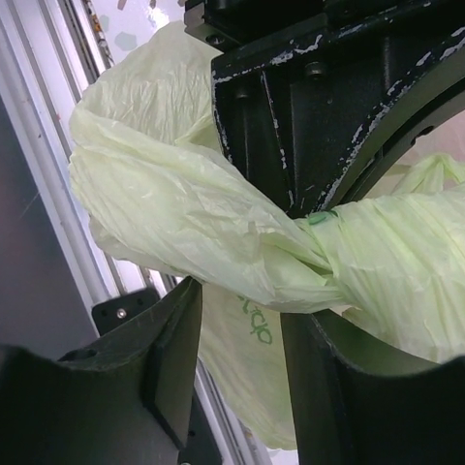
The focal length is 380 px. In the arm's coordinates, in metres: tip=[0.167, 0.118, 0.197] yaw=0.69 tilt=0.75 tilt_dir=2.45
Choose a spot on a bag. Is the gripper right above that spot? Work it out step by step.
Bag: pixel (427, 265)
Where the gripper would land: (279, 228)
Gap right in the image ≈ 0.059 m
Gap up in the image ≈ 0.016 m (as if seen from straight overhead; perspective puts the point's pixel below the landing spot)
Image right, in the arm's axes = (cos(yaw), sin(yaw)) = (cos(0.69), sin(0.69)) = (0.771, 0.637)
Image up, in the arm's axes = (-sin(yaw), cos(yaw)) = (-0.637, 0.771)
Move = gap right · image right + gap up · image up = 0.059 · (0.771, 0.637) + 0.016 · (-0.637, 0.771) = (0.035, 0.050) m
New position = tip + move = (0.167, 0.118) + (0.035, 0.050) = (0.202, 0.168) m
Distance to move = √(0.035² + 0.050²) = 0.061 m
Lined up (within 0.02 m)? 0.061 ≥ 0.02, so no
